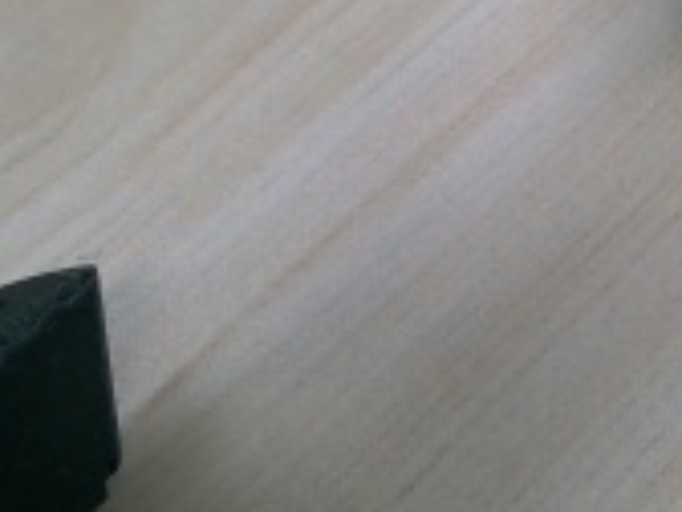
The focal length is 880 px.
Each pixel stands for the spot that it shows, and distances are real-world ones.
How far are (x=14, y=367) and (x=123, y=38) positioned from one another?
0.071 m

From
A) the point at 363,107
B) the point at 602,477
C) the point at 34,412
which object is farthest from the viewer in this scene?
the point at 363,107

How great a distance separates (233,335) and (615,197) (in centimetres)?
5.0

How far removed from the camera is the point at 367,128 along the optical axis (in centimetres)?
11.7

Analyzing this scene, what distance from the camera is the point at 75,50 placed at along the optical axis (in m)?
0.128

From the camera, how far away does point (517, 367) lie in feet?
0.329

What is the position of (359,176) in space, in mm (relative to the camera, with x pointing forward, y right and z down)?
(114, 3, -10)

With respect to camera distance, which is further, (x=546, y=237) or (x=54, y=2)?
(x=54, y=2)

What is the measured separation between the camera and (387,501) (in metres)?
0.096

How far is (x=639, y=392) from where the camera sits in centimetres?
9.7

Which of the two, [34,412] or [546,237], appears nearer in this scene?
[34,412]

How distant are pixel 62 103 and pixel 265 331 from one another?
1.76 inches

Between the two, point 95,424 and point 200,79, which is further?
point 200,79

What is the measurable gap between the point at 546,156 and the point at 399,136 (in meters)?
0.019

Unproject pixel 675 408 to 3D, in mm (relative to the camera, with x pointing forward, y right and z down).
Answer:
(96, 38, 17)

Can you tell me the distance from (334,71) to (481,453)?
0.056 metres

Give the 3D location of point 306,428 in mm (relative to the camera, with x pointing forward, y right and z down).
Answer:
(101, -3, 19)

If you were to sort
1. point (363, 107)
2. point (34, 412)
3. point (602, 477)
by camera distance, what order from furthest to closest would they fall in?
point (363, 107) → point (602, 477) → point (34, 412)

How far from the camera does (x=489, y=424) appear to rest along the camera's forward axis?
0.098 m

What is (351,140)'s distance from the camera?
0.382 ft

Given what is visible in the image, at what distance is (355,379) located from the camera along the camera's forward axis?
10.2 centimetres

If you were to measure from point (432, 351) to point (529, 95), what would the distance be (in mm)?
38

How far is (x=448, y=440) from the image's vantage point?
0.098 m
